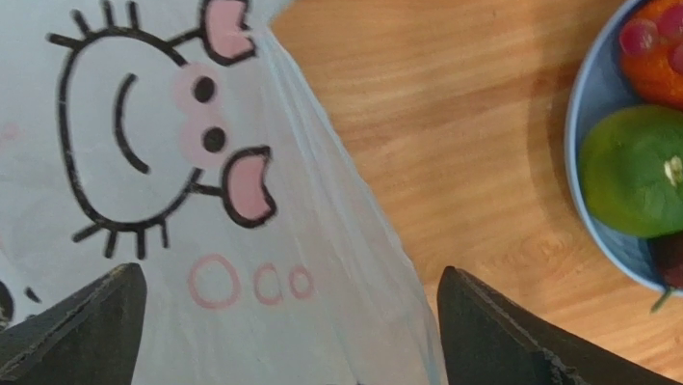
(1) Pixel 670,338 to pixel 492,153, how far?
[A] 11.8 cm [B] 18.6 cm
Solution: [B] 18.6 cm
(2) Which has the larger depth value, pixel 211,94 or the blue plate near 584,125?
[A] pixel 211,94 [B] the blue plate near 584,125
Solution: [B] the blue plate near 584,125
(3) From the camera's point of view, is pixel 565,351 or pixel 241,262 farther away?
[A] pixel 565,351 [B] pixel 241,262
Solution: [B] pixel 241,262
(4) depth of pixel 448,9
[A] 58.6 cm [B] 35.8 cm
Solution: [B] 35.8 cm
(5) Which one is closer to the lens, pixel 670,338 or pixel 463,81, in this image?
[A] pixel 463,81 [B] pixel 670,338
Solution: [A] pixel 463,81
